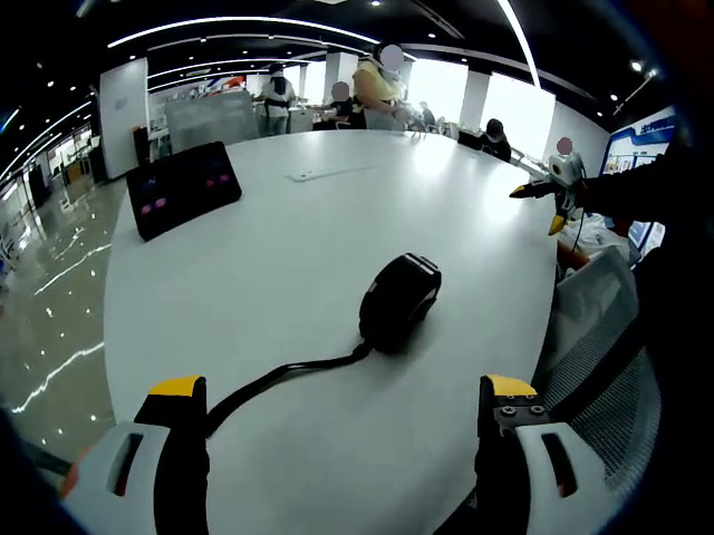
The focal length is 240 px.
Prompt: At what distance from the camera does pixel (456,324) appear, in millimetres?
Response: 274 millimetres

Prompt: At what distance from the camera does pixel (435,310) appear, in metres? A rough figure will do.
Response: 0.29 metres

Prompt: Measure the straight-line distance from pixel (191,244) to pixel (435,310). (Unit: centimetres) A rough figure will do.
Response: 39 centimetres

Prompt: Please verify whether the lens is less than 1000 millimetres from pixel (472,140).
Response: Nope

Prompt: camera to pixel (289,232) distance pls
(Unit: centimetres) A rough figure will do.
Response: 38 centimetres

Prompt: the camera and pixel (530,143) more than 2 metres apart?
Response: Yep

